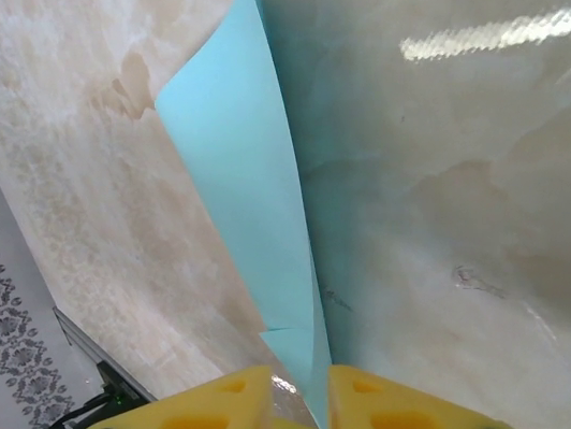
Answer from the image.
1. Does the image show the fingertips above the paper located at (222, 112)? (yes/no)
No.
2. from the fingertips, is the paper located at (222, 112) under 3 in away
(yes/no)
No.
